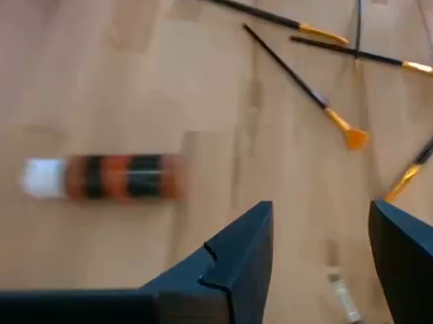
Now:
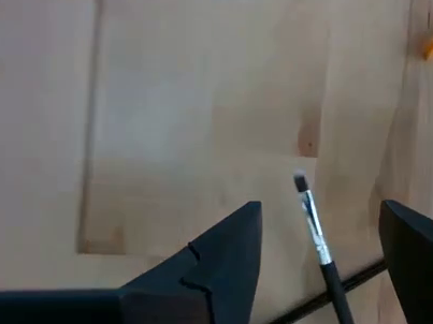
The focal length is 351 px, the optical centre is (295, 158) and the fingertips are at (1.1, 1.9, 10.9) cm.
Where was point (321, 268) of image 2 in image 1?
out of view
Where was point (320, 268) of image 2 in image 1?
out of view
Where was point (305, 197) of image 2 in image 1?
[336, 285]
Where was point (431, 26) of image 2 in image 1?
[381, 193]
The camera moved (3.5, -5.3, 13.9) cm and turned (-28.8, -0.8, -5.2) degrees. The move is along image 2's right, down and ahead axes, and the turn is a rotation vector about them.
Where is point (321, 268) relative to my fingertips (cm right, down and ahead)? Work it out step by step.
Match in image 1: out of view, so can't triangulate
Depth ≈ 14.4 cm
Right of the camera = (x - centre x) · depth / focal length = (321 - 295) · 14.4 / 351 = 1.1 cm
Down from the camera = (y - centre y) · depth / focal length = (268 - 158) · 14.4 / 351 = 4.5 cm
Offset = (right, down, depth) - fingertips = (1.1, 4.5, 14.4) - (1.1, 1.9, 10.9) = (0.0, 2.6, 3.5) cm
Would closing now pinch that exact spot? no
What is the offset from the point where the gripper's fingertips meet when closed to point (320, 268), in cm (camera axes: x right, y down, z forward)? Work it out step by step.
Match in image 1: out of view, so can't triangulate
Depth ≈ 14.5 cm
Right of the camera = (x - centre x) · depth / focal length = (320 - 295) · 14.5 / 351 = 1.0 cm
Down from the camera = (y - centre y) · depth / focal length = (268 - 158) · 14.5 / 351 = 4.5 cm
Offset = (right, down, depth) - fingertips = (1.0, 4.5, 14.5) - (1.1, 1.9, 10.9) = (-0.1, 2.6, 3.6) cm
Would closing now pinch that exact spot? no
